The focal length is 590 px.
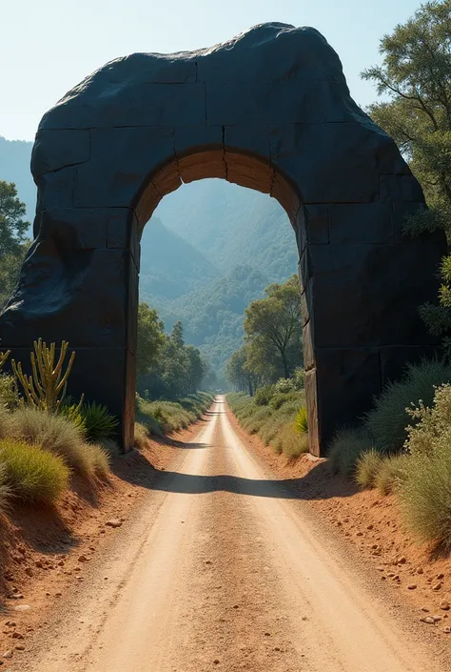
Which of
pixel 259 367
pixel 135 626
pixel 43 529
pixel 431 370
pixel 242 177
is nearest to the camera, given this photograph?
pixel 135 626

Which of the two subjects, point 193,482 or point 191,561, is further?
point 193,482

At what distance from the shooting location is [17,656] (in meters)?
4.16

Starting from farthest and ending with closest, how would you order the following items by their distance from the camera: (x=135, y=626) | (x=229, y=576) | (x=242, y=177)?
1. (x=242, y=177)
2. (x=229, y=576)
3. (x=135, y=626)

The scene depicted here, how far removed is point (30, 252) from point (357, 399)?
937 centimetres

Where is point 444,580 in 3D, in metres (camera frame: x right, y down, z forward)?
(2.11, 2.34, 5.66)

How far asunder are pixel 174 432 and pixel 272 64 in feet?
73.9

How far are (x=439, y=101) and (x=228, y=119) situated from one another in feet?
23.4

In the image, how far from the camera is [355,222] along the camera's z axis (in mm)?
14906

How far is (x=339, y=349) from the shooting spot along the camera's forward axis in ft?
47.3

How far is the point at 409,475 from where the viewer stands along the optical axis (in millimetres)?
7297

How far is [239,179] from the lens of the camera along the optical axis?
18.2 meters

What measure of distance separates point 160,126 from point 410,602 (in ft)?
44.5

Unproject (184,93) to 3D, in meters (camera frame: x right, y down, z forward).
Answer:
(-1.12, -6.51, 15.84)

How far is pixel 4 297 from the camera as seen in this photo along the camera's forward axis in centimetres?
3872

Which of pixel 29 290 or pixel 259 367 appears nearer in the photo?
pixel 29 290

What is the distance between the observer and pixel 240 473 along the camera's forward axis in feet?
50.6

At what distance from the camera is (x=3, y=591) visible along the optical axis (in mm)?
5473

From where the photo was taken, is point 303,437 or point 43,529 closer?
point 43,529

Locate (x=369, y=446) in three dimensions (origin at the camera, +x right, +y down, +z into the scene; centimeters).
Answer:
(285, 218, 1162)

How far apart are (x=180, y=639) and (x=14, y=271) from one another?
37.4 m

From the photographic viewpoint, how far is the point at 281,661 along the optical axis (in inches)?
157

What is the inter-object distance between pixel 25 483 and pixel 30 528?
57cm
